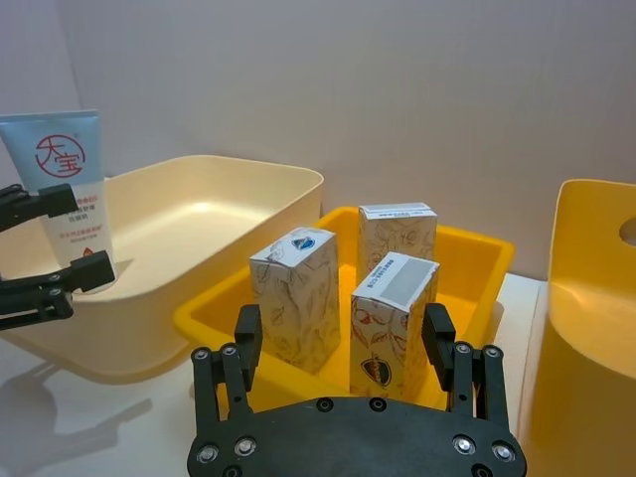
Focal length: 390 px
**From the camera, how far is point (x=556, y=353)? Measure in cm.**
17 cm, roughly.

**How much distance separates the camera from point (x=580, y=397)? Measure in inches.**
Point (x=580, y=397) sits about 6 in away.

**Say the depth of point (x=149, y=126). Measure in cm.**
Maybe 66 cm.

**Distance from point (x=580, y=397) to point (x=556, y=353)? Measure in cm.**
approx 2 cm

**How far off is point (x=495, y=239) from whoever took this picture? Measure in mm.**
Roughly 355 mm from the viewpoint.

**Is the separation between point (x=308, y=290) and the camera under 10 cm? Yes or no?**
No

